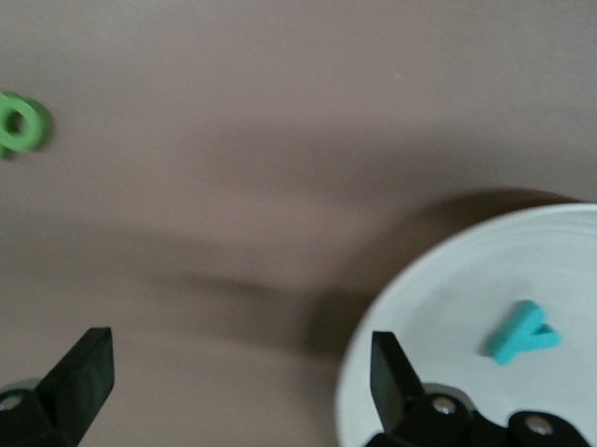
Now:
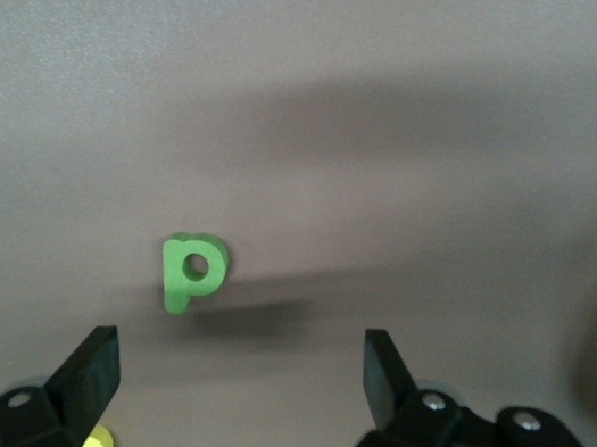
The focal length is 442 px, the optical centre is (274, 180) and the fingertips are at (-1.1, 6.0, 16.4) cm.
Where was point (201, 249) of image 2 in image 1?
[25, 111]
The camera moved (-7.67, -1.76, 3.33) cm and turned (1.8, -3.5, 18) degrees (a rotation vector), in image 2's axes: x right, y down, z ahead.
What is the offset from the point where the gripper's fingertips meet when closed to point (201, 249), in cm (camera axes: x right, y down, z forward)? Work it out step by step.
Same point in image 1: (25, 111)
Lens distortion: small
Without the rotation = (25, 111) rotated by (-1.8, 3.5, -18) degrees = (53, 200)
Shift in x = 53 - 201 = -148 px
Pixels from centre = 53 - 274 = -221 px
Depth = (focal length * move right - pixels from centre * move ahead) / shift = (442 * (-7.67) - (-221) * 3.33) / (-148) = (-3390.14 - (-735.93)) / (-148) = -2654.21 / (-148) = 17.9 cm
Right of the camera = (x - centre x) * depth / focal length = (201 - 274) * 17.9 / 442 = -3.0 cm
Down from the camera = (y - centre y) * depth / focal length = (249 - 180) * 17.9 / 442 = 2.8 cm
From the fingertips = (right, down, depth) - fingertips = (-3.0, 2.8, 17.9) - (-1.1, 6.0, 16.4) = (-1.9, -3.2, 1.5) cm
Would the fingertips close on that exact spot? no
